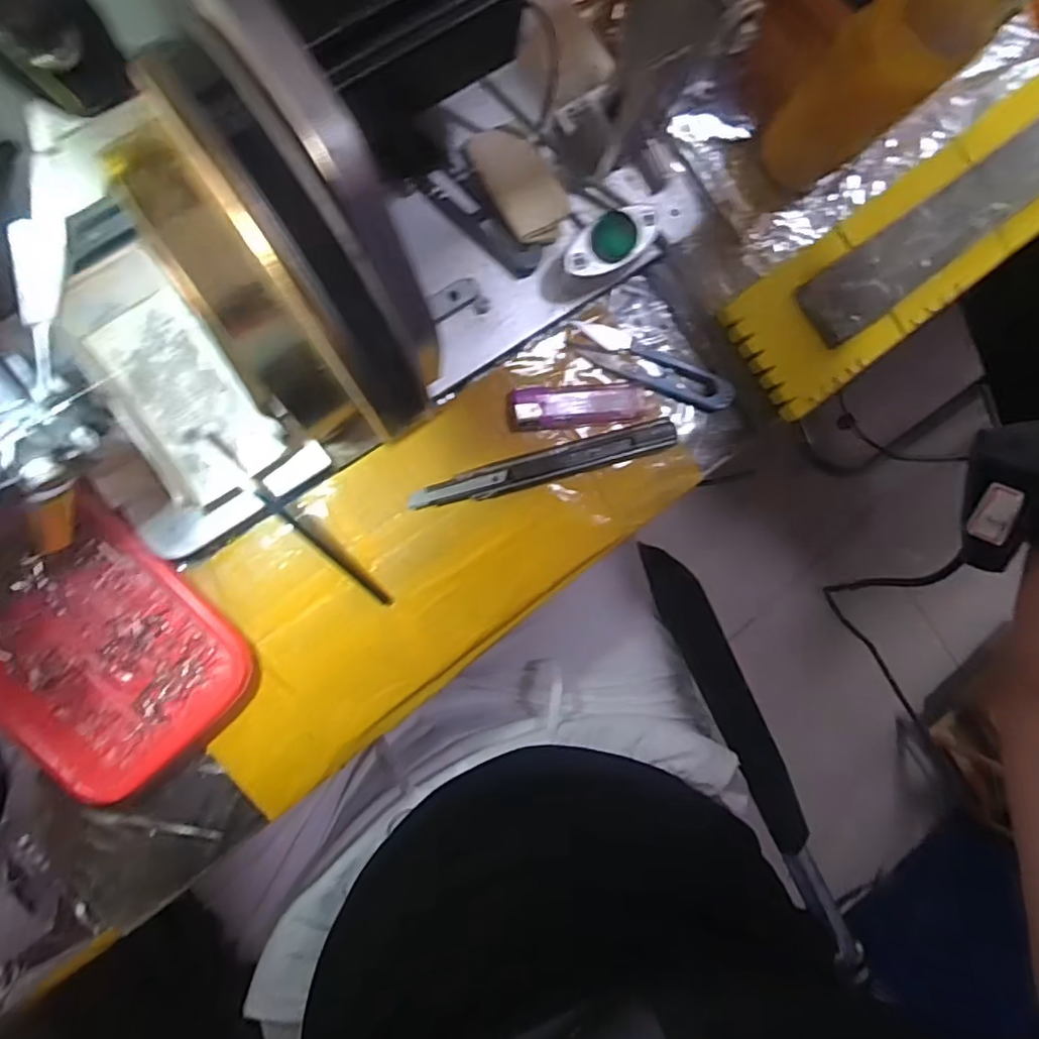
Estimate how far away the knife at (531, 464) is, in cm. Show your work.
Edge pixels: (408, 505), (677, 429)
Physical span parallel to the image plane ≈ 15.8 cm
Span in the image = sqrt((677 - 408)^2 + (505 - 429)^2) = 280 px
Focal length ≈ 610 px
Depth = focal length * physical span / span in the image = 610 * 15.8 / 280 = 34.4 cm
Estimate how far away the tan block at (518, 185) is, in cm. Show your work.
Edge pixels: (488, 129), (553, 240)
Physical span parallel to the image plane ≈ 6.8 cm
Span in the image = sqrt((553 - 488)^2 + (240 - 129)^2) = 129 px
Depth = focal length * physical span / span in the image = 610 * 6.8 / 129 = 32.2 cm
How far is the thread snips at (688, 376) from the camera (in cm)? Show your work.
Edge pixels: (573, 328), (733, 403)
Physical span parallel to the image plane ≈ 10.3 cm
Span in the image = sqrt((733 - 573)^2 + (403 - 328)^2) = 177 px
Depth = focal length * physical span / span in the image = 610 * 10.3 / 177 = 35.5 cm
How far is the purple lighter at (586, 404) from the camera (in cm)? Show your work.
Edge pixels: (507, 410), (649, 405)
Physical span parallel to the image plane ≈ 8.0 cm
Span in the image = sqrt((649 - 507)^2 + (410 - 405)^2) = 142 px
Depth = focal length * physical span / span in the image = 610 * 8.0 / 142 = 34.4 cm
